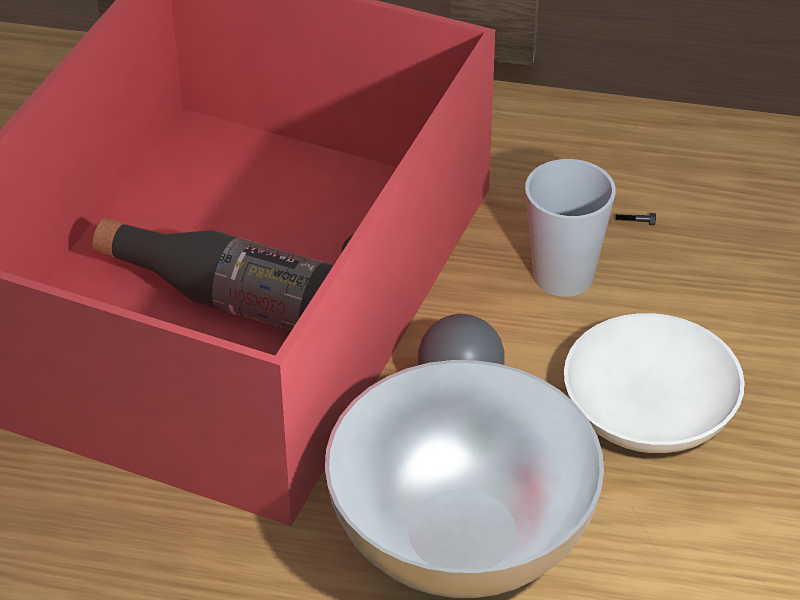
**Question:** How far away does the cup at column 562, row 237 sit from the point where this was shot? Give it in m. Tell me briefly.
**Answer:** The cup at column 562, row 237 sits about 1.50 m away.

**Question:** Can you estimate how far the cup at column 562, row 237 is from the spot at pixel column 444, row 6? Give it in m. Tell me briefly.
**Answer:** 1.92 m

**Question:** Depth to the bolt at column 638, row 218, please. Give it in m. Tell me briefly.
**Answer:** The depth is 1.61 m.

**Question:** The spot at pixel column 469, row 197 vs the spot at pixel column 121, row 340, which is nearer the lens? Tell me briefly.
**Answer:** The spot at pixel column 121, row 340 is nearer.

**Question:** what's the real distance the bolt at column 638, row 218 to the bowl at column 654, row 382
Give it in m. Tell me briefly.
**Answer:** Just about 0.19 m.

